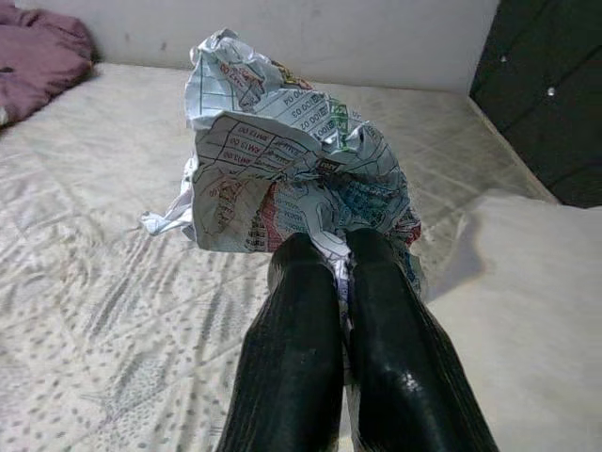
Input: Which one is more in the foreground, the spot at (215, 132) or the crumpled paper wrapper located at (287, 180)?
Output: The spot at (215, 132), it seems.
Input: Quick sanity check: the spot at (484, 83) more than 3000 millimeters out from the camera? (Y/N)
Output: N
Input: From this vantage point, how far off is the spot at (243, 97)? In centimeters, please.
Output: The depth is 8.8 centimeters.
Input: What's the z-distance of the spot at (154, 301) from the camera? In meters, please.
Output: Around 0.529 meters.
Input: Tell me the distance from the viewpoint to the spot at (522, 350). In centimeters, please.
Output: Roughly 32.8 centimeters from the viewpoint.
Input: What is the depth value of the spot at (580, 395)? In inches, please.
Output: 11.6 inches or so.
